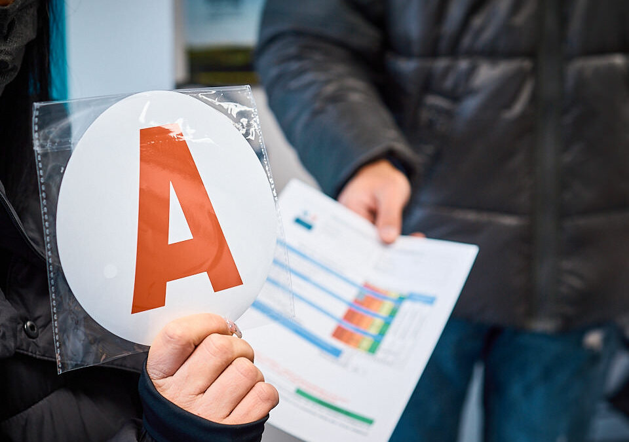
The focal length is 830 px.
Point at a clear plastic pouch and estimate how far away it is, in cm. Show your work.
Location: (113, 221)
Edges: (64, 370), (223, 88)
Apparent span = √((223 - 64)² + (370 - 88)²) = 324 px
Physical span ≈ 22.0 cm
Depth = focal length × physical span / apparent span = 830 × 22.0 / 324 = 56.4 cm
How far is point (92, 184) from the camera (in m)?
0.552
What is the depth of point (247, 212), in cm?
57.4
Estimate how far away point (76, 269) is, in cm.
55.8
